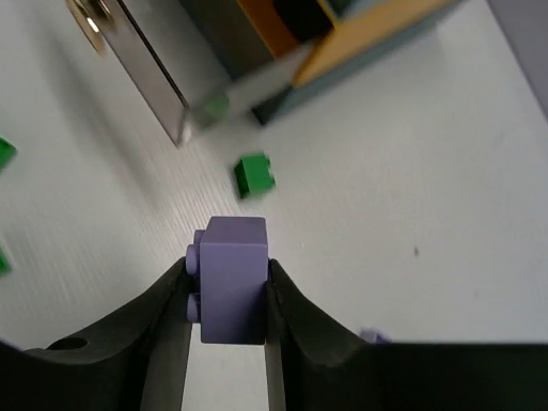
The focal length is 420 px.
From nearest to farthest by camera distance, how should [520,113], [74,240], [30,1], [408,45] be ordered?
[74,240] → [30,1] → [408,45] → [520,113]

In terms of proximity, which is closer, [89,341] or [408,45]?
[89,341]

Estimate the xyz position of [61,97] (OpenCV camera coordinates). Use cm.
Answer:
(-17.0, -8.6, 32.6)

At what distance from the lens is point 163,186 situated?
0.34 metres

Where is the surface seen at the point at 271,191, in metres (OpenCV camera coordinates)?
(-0.002, -0.012, 0.364)

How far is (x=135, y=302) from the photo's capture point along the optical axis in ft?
0.32

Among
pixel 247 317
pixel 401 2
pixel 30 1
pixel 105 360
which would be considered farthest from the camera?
pixel 30 1

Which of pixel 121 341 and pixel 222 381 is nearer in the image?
pixel 121 341

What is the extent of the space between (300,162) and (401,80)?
141 mm

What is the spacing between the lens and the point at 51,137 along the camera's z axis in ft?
1.04

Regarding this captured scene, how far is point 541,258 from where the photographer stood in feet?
1.43

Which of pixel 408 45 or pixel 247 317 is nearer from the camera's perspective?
pixel 247 317

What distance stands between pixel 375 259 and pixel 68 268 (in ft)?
0.84

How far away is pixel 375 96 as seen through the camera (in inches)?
16.26

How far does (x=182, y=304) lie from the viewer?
0.351ft

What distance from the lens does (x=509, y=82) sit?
0.47m

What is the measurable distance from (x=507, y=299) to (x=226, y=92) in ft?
1.17

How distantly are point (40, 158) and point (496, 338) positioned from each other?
0.43 m

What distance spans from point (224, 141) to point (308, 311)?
0.28 meters

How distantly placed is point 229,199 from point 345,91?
156 mm

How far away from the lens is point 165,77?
7.71 inches

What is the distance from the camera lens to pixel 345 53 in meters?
0.29

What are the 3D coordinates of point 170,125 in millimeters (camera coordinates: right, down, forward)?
(-60, -46, 240)
